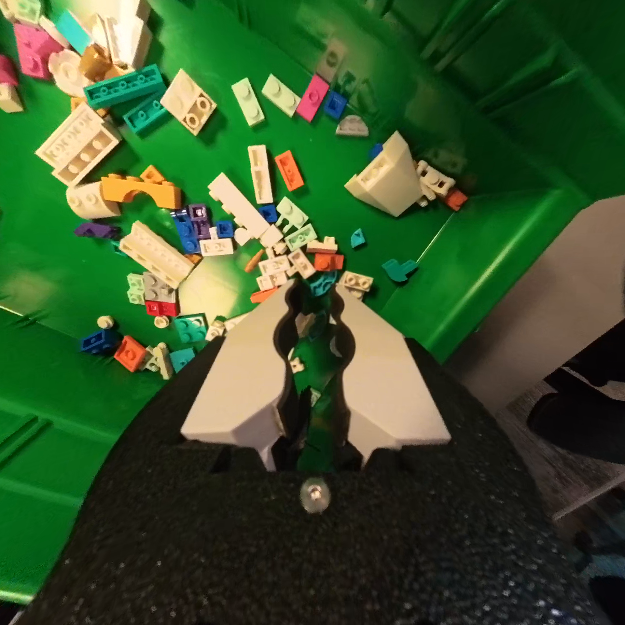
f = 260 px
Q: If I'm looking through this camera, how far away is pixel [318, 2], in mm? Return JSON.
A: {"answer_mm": 82}
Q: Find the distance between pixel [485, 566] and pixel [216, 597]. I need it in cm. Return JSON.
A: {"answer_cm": 4.2}
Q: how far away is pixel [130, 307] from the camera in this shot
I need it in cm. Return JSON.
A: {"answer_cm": 15.3}
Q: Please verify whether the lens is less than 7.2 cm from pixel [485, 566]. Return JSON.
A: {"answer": true}
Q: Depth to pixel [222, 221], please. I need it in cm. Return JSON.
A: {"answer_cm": 13.3}
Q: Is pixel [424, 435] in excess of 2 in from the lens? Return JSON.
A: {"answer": true}
